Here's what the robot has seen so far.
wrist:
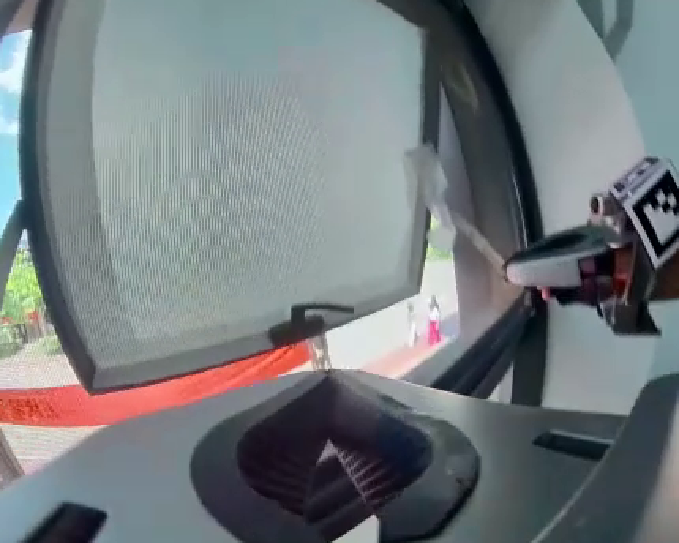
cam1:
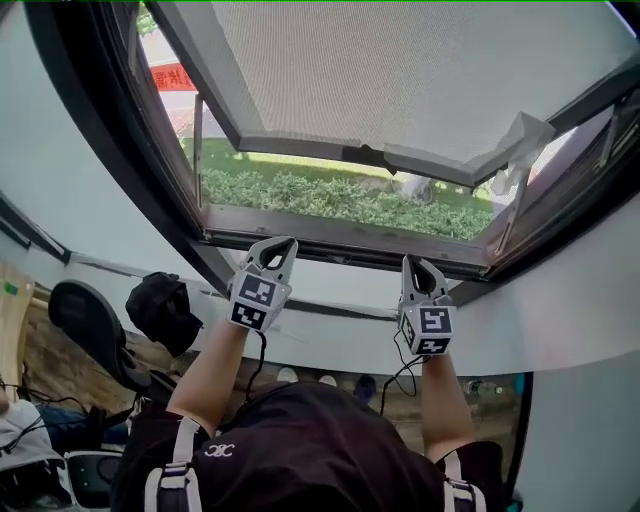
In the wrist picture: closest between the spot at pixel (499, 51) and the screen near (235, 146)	screen near (235, 146)
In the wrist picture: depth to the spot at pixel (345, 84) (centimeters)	40
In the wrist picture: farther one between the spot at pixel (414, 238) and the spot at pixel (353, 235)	spot at pixel (414, 238)
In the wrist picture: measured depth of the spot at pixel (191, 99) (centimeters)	26
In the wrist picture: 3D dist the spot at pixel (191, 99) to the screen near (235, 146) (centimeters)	10
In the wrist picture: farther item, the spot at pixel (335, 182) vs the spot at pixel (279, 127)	spot at pixel (335, 182)
